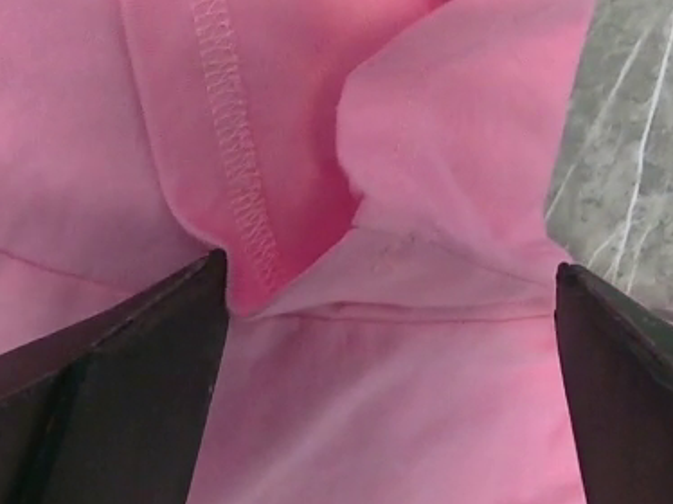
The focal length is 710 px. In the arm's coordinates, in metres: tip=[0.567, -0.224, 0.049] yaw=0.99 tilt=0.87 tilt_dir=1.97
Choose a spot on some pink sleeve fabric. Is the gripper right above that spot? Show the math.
Pink sleeve fabric: pixel (254, 6)
Going straight down, the gripper lands at: (364, 261)
Offset right in the picture ≈ -0.020 m
Offset up in the picture ≈ 0.055 m
Picture right, in the arm's axes = (cos(yaw), sin(yaw)) = (cos(0.99), sin(0.99)) = (0.549, 0.836)
Picture up, in the arm's axes = (-sin(yaw), cos(yaw)) = (-0.836, 0.549)
Move = offset right · picture right + offset up · picture up = -0.020 · (0.549, 0.836) + 0.055 · (-0.836, 0.549) = (-0.057, 0.013) m
Target = tip + move = (0.567, -0.224) + (-0.057, 0.013) = (0.510, -0.211) m
Distance to move = √((-0.057)² + 0.013²) = 0.058 m
Lined up (within 0.02 m)? 0.058 ≥ 0.02, so no
